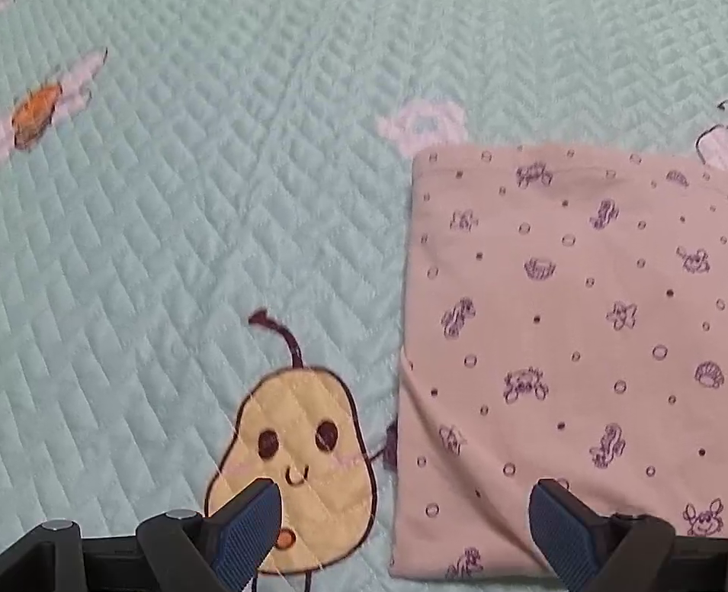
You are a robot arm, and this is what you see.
Which of the surface at (285, 107) and the surface at (518, 192) is at the greater distance from the camera? Answer: the surface at (285, 107)
How far is the yellow smiling pear at (295, 452) from me, looking through this camera? Answer: 23.2 centimetres
Estimate the distance that separates the surface at (548, 368) and the yellow smiling pear at (295, 452). Answer: 11.0 centimetres
If I'm looking through this camera, how far away is the surface at (93, 460)? Answer: 24.1 centimetres
When you look at this photo, can you tell me which of the two, the surface at (101, 207) or the surface at (489, 171), is positioned farther away from the camera that took it? Answer: the surface at (101, 207)
